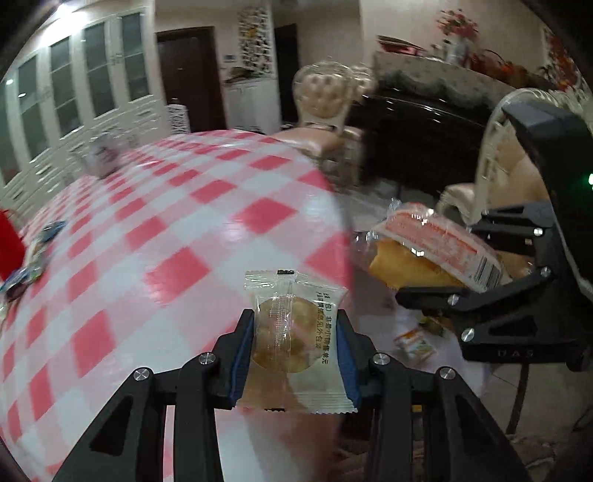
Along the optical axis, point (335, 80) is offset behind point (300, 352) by 1.19 m.
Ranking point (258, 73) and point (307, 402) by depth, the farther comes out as point (258, 73).
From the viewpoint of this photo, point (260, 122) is 2.93 m away.
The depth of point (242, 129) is 3.18 m.
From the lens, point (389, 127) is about 1.46 m away.
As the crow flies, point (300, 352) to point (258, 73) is 3.75 m.
